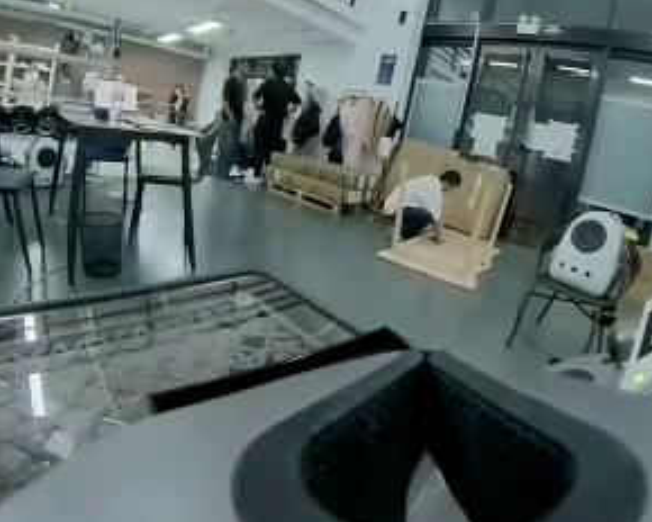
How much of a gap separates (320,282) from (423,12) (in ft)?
13.876

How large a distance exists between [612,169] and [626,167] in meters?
0.151

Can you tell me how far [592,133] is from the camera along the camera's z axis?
9.041ft

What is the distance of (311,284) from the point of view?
6.677 feet

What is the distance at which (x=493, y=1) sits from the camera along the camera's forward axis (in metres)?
3.234

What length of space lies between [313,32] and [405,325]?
15.671ft

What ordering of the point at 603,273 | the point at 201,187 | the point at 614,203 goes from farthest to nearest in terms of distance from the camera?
1. the point at 201,187
2. the point at 614,203
3. the point at 603,273

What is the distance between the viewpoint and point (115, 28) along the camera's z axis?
2766 millimetres

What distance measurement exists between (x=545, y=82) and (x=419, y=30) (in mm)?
1998

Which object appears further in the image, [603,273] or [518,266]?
[518,266]

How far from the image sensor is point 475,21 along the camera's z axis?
3.443 meters

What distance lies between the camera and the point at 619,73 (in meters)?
2.382

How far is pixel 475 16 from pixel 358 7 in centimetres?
195.9

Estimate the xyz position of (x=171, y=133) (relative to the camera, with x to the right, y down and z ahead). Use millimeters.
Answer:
(-771, -581, 1580)

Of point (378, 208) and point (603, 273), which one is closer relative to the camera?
point (603, 273)

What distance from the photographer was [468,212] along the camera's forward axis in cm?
346.6

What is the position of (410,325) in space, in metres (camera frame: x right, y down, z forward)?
(0.419, 0.338, 1.723)

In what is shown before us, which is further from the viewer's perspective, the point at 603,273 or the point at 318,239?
the point at 318,239

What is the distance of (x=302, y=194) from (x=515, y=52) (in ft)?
10.343

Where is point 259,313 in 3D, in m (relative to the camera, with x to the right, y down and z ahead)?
(-0.080, 0.064, 0.424)

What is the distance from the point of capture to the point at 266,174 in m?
4.217

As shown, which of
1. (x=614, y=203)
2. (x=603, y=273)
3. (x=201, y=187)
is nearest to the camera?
(x=603, y=273)

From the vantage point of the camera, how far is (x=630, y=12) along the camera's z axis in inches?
82.05
